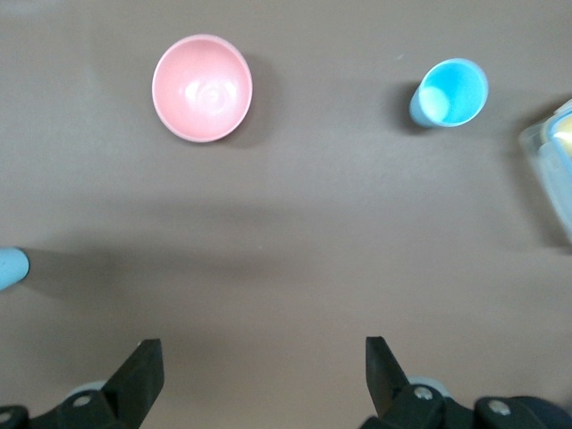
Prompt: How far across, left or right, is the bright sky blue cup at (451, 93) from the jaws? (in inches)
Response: right 9

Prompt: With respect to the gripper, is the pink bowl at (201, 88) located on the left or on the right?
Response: left

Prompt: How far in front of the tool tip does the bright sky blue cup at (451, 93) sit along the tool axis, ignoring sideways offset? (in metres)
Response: 0.33

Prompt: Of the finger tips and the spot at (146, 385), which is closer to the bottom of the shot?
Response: the spot at (146, 385)

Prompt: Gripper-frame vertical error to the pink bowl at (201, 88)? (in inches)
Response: up 8

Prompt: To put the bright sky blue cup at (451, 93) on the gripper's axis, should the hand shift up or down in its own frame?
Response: up

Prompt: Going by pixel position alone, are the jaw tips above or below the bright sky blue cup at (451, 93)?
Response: below

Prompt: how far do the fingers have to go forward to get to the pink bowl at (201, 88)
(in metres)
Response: 0.36

